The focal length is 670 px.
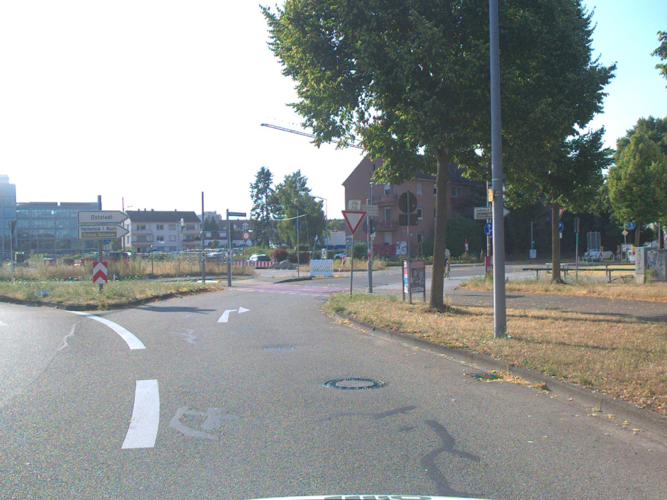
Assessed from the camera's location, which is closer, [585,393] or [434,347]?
[585,393]

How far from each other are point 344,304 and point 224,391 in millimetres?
11046

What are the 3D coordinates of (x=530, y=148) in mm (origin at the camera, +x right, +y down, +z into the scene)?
(3975, -1956, 13500)

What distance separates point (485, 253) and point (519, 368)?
62424mm

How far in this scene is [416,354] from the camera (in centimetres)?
1028

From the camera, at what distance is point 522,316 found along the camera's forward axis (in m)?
14.6

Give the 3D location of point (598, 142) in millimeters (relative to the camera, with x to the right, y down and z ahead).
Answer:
(9555, -3686, 24089)

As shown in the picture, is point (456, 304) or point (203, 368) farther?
point (456, 304)

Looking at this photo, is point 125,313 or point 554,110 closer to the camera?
point 554,110

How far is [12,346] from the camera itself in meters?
11.7

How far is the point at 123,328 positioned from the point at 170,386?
7106 millimetres

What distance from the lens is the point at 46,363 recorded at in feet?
32.2

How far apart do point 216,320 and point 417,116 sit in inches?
272

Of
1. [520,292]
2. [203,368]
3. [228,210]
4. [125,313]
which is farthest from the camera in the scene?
[228,210]

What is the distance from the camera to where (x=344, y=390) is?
7551 millimetres

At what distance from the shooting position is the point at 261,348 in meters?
11.2

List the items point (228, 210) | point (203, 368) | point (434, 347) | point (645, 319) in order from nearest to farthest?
point (203, 368)
point (434, 347)
point (645, 319)
point (228, 210)

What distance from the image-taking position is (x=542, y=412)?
6.41 m

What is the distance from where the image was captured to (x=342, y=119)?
18103 millimetres

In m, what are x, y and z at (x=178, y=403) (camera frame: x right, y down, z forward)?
(-1.59, 1.51, 6.96)

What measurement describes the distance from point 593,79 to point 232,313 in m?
10.4

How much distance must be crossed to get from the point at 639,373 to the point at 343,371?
359 cm

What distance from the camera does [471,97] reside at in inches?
515
